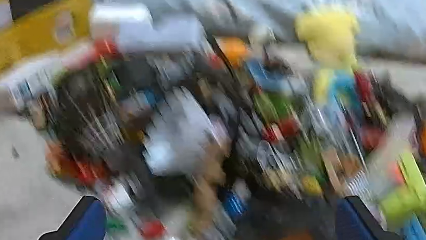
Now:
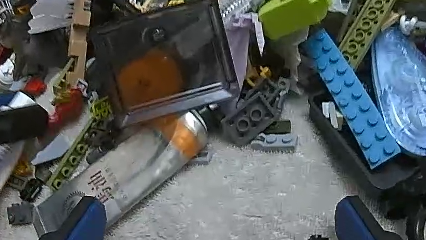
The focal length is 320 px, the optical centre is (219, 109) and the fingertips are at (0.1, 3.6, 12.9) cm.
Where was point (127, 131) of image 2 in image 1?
out of view
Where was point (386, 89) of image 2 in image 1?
out of view
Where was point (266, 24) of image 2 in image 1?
[388, 218]
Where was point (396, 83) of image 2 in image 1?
out of view
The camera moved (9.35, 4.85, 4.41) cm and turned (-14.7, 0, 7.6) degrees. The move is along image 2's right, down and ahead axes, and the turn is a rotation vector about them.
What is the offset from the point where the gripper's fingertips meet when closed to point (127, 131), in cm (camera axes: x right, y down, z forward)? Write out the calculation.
Same point in image 1: out of view, so can't triangulate
Depth by eye ≈ 16.2 cm
Right of the camera = (x − centre x) × depth / focal length = (127 − 219) × 16.2 / 320 = -4.7 cm
Down from the camera = (y − centre y) × depth / focal length = (131 − 109) × 16.2 / 320 = 1.1 cm
Offset = (right, down, depth) − fingertips = (-4.7, 1.1, 16.2) − (0.1, 3.6, 12.9) = (-4.8, -2.5, 3.3) cm
Would closing now pinch that exact spot? no
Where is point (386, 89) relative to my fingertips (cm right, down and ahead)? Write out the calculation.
Same point in image 1: out of view, so can't triangulate
Depth by eye ≈ 14.1 cm
Right of the camera ≈ 8.2 cm
Down from the camera ≈ -1.0 cm
Offset = (right, down, depth) − fingertips = (8.2, -1.0, 14.1) − (0.1, 3.6, 12.9) = (8.1, -4.6, 1.2) cm
Would closing now pinch that exact spot? no
